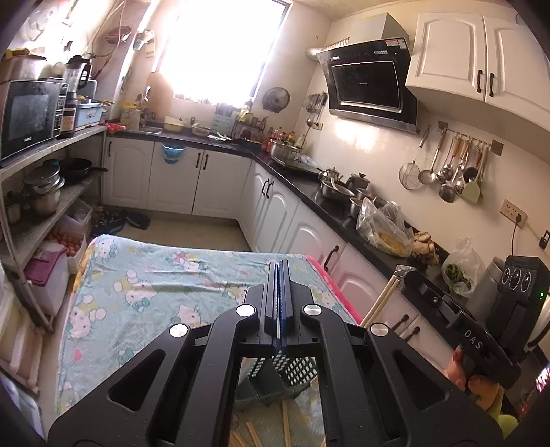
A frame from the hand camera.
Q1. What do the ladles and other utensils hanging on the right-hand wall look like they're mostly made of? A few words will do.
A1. Mostly shiny metal

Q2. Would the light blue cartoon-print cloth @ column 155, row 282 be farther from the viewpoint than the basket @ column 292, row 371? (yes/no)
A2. Yes

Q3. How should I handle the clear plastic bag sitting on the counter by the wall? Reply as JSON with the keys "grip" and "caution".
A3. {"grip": "gather the top of the bag and support it from below", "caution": "thin plastic can tear or let the contents spill"}

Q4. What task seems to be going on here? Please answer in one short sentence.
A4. Someone seems to be using a hand-held gripper to handle a dark utensil holder on a kitchen table.

